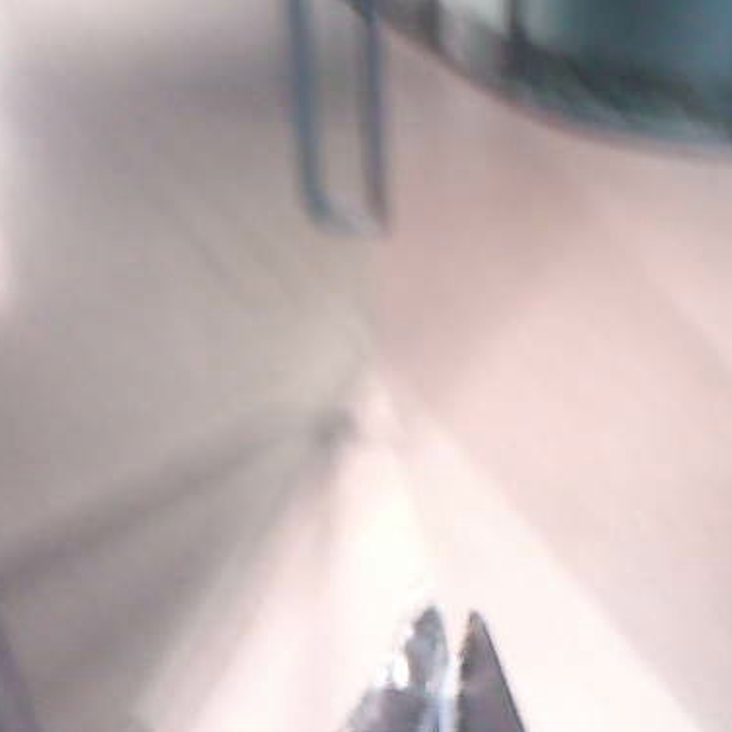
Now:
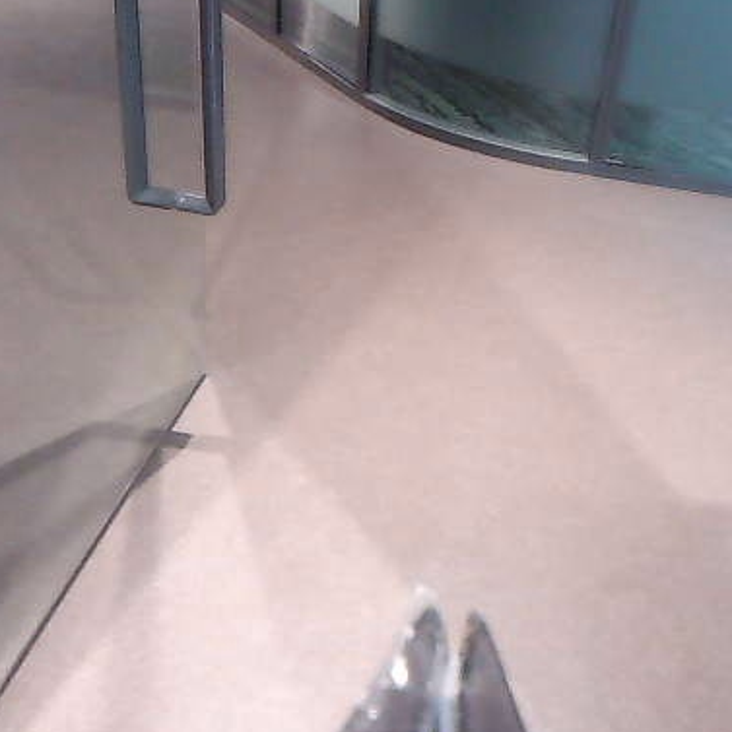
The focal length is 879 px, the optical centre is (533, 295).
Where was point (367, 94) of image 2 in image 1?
[515, 96]
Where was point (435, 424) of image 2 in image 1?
[588, 416]
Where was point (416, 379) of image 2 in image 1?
[567, 373]
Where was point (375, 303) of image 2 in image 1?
[526, 299]
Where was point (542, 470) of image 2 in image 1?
[694, 462]
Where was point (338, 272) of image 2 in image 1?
[490, 269]
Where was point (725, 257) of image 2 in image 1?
out of view
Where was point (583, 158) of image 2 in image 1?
out of view
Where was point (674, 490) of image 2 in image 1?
out of view
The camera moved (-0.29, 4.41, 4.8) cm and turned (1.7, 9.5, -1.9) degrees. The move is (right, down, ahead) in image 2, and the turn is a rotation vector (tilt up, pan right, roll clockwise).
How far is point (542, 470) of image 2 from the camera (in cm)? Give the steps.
Match in image 1: (694, 462)
Lens distortion: small
Without the rotation = (694, 462) rotated by (-1.7, -9.5, 1.9) degrees = (541, 489)
Disparity in y = 489 − 470 = 19 px
Pixels from centre = 489 − 295 = 194 px
Depth = (focal length × move down − pixels from centre × move ahead) / disparity = (879 × 4.41 − 194 × 4.8) / 19 = (3876.39 − 931.2) / 19 = 2945.19 / 19 = 155.0 cm
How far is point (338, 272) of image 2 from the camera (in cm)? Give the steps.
Match in image 1: (490, 269)
Lens distortion: small
Without the rotation = (490, 269) rotated by (-1.7, -9.5, 1.9) degrees = (342, 291)
Disparity in y = 291 − 272 = 19 px
Pixels from centre = 291 − 295 = -4 px
Depth = (focal length × move down − pixels from centre × move ahead) / disparity = (879 × 4.41 − (-4) × 4.8) / 19 = (3876.39 − (-19.2)) / 19 = 3895.59 / 19 = 205.0 cm
